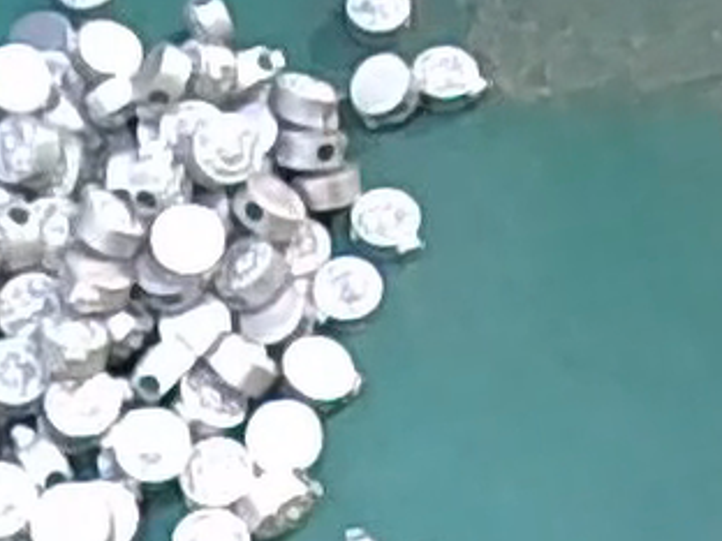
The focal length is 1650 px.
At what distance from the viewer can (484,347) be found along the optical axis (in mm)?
316

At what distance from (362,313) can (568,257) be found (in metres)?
0.043

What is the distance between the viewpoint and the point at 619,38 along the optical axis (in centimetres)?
35.6

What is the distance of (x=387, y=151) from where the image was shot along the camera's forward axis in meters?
0.342

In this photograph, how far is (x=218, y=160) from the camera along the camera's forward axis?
1.025 feet

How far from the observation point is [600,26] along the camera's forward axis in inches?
14.10

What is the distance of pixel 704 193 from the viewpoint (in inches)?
13.23

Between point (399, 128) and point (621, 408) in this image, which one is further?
point (399, 128)

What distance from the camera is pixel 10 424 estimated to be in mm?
298

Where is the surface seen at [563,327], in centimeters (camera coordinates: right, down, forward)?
(3.9, 1.1, 31.9)

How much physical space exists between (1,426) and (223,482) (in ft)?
0.136

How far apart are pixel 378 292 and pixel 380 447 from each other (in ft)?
0.102

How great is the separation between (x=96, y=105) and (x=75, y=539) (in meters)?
0.089

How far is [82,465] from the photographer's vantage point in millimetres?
298

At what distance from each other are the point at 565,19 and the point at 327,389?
10.6 centimetres

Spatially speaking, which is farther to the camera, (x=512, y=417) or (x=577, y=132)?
(x=577, y=132)

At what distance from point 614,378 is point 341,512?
2.31 inches

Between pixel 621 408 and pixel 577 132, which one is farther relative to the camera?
pixel 577 132

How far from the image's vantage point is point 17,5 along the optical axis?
357 mm

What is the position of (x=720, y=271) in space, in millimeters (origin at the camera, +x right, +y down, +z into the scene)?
(71, 0, 326)

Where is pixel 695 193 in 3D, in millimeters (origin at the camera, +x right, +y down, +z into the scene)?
(68, -16, 336)
